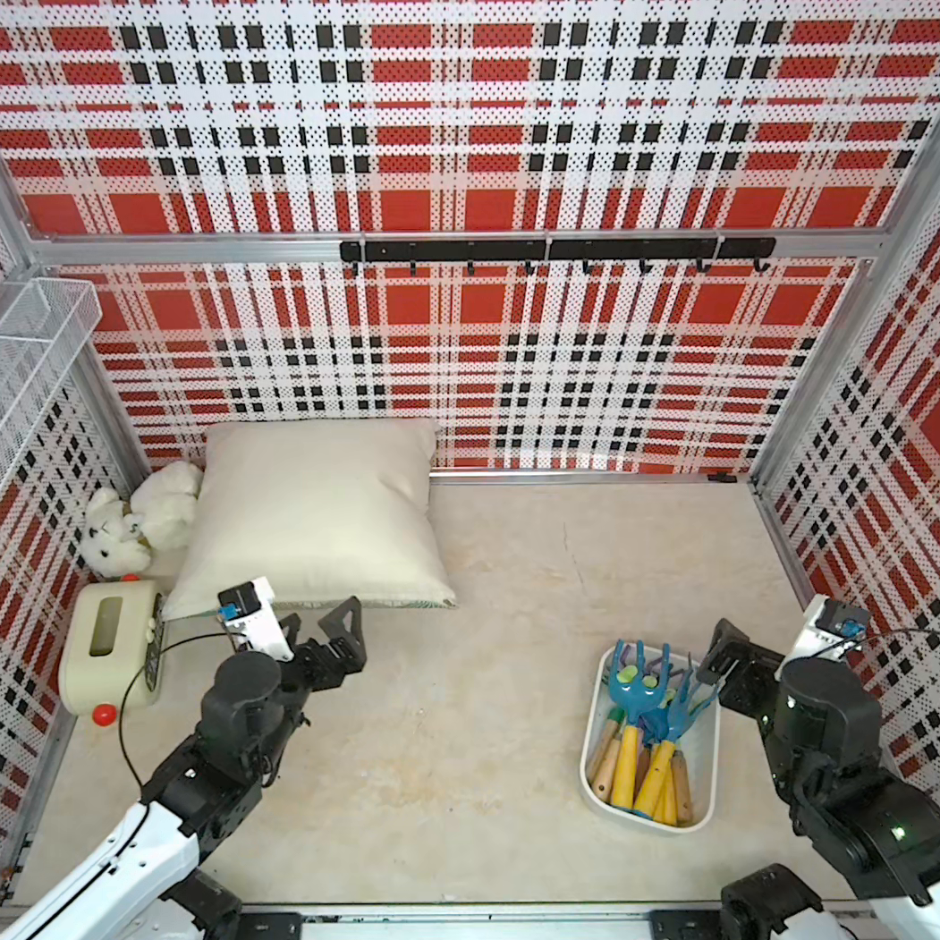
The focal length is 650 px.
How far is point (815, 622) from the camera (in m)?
0.61
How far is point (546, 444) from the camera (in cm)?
126.4
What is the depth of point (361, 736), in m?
0.92
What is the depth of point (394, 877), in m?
0.80
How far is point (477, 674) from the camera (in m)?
0.99
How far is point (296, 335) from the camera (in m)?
1.06
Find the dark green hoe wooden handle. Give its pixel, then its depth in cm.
(685, 813), 82.8 cm
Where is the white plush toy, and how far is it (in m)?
(122, 536), 1.050 m
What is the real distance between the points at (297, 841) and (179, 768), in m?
0.32
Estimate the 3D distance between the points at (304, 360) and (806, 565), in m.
0.94
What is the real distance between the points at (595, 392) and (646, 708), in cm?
57.4
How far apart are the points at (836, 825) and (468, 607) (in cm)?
62.0
